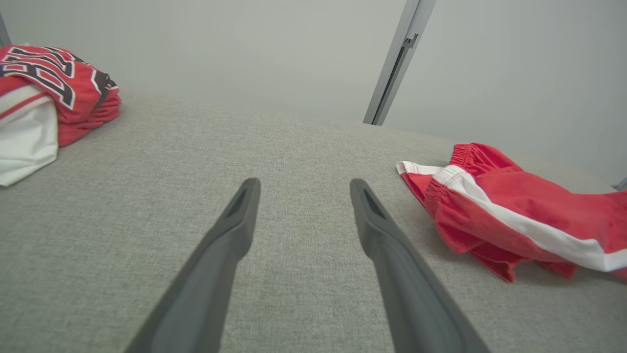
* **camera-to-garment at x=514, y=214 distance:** 166 millimetres
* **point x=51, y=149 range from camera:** 201 millimetres
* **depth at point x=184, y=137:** 266 millimetres
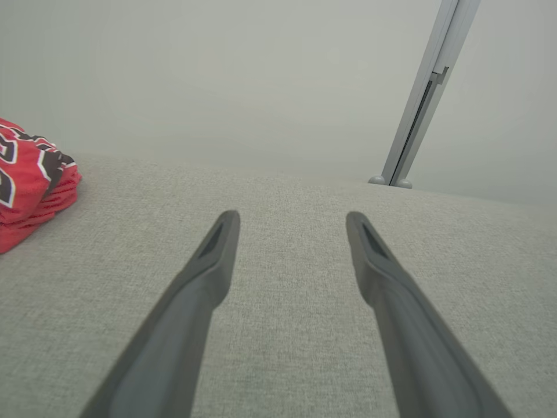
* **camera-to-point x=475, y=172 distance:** 658 millimetres
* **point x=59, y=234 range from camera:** 240 millimetres
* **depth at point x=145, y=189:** 309 millimetres
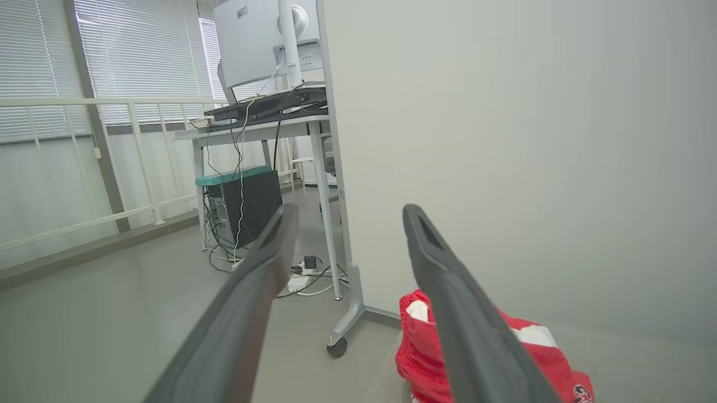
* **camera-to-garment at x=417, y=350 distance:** 303 millimetres
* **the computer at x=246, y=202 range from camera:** 1865 millimetres
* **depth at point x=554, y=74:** 584 millimetres
